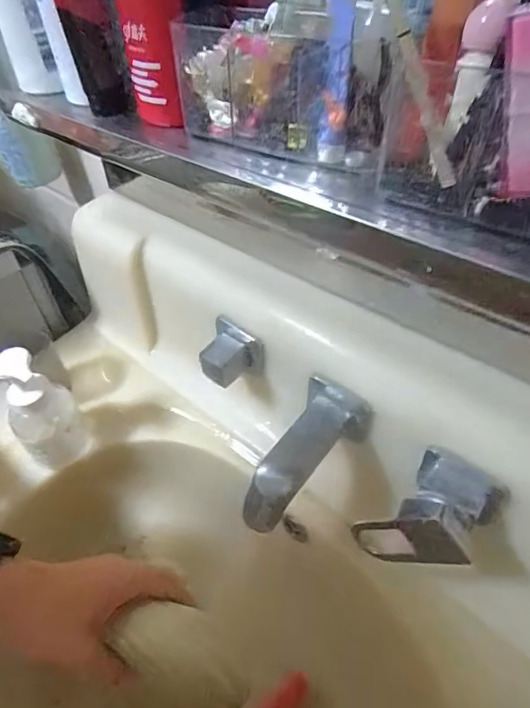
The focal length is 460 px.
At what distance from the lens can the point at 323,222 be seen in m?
0.264

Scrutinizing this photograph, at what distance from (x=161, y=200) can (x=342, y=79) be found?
33.7cm

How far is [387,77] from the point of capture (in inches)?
9.01

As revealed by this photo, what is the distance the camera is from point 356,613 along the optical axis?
570 mm

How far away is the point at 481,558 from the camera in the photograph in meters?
0.431

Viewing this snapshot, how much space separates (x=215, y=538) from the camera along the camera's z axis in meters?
0.614

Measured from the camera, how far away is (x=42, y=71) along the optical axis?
39.2 centimetres

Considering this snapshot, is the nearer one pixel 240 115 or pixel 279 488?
pixel 240 115

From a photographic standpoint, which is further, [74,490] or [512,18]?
[74,490]

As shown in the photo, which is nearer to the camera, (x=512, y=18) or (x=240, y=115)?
(x=512, y=18)

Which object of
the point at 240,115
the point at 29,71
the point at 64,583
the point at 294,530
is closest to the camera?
the point at 240,115

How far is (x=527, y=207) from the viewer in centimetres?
22.1

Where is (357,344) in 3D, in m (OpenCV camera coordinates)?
(0.077, -0.009, 0.400)

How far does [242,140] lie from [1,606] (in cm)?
37.3

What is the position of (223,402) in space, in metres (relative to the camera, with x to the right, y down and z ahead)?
(-0.051, 0.056, 0.553)

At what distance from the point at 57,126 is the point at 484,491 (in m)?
0.452

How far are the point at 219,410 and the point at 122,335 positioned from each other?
18.7cm

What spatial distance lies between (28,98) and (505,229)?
0.434 meters

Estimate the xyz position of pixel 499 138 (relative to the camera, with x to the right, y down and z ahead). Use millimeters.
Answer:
(104, -97, 209)

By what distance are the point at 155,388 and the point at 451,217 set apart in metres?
0.435

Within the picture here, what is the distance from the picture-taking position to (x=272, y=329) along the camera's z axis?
0.436 metres

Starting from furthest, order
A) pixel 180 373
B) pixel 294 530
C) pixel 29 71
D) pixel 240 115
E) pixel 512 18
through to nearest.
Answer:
pixel 180 373, pixel 294 530, pixel 29 71, pixel 240 115, pixel 512 18

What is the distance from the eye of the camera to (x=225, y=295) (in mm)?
462
